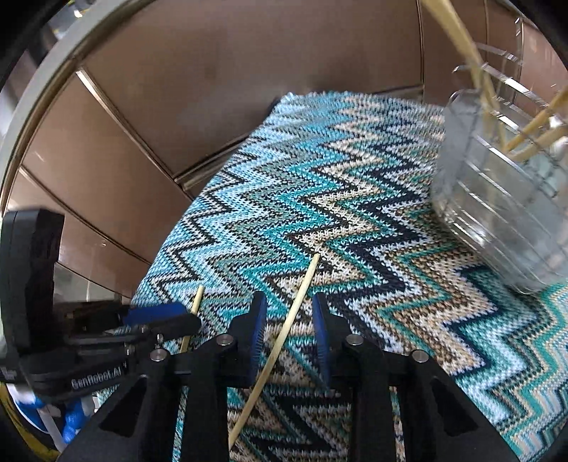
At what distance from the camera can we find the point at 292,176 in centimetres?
21.7

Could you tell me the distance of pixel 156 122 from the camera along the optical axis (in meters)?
0.266

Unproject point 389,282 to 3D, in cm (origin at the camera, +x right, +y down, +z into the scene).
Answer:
(7.1, 2.8, 14.2)

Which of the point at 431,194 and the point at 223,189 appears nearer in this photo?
the point at 431,194

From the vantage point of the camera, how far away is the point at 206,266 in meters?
0.198

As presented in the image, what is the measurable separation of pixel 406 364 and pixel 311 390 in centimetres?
8.2

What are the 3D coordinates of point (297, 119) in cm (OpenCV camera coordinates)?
(1.1, -16.7, 26.6)

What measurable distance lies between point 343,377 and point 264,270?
4.74 inches

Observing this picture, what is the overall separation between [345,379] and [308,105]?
0.327 metres

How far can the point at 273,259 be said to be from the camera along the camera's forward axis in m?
0.179

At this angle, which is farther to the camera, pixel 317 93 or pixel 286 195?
pixel 317 93

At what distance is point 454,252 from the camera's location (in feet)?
0.437

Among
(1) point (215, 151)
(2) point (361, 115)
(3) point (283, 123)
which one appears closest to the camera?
(2) point (361, 115)

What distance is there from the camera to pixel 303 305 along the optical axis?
154 mm

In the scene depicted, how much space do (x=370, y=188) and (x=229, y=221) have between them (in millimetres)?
139

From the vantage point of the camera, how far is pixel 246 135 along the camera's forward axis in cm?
34.9

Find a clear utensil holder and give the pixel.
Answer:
(497, 213)

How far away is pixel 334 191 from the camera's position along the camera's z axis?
0.628 ft
